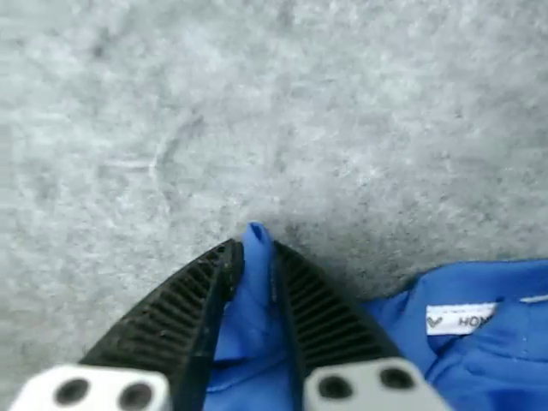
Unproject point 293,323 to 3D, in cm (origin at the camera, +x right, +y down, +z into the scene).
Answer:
(0.6, 3.1, 9.7)

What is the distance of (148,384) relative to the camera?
0.073 metres

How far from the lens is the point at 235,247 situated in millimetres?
133

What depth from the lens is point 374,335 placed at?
90 millimetres

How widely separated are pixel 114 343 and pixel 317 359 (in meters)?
0.046

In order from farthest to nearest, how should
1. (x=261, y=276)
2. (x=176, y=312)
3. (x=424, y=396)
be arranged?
(x=261, y=276)
(x=176, y=312)
(x=424, y=396)

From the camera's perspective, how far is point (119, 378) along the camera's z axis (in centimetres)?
7.5

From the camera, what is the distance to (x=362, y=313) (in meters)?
0.097

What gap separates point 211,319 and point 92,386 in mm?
38

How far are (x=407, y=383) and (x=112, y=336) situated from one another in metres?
0.066

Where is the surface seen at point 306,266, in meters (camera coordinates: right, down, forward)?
(0.011, 0.020, 0.119)

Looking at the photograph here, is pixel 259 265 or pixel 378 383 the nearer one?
pixel 378 383

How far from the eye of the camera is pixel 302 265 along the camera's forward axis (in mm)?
119

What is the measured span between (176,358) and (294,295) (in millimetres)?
36

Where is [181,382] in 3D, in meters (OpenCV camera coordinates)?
(-0.018, 0.037, 0.080)

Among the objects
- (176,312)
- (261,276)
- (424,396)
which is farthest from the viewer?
(261,276)

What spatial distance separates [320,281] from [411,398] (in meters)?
0.043

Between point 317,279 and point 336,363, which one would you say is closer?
point 336,363

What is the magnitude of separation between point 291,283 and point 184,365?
4.0 cm

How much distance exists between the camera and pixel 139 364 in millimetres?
83

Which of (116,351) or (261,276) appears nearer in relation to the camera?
(116,351)

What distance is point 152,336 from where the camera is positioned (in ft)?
0.300

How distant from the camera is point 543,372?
13.7cm
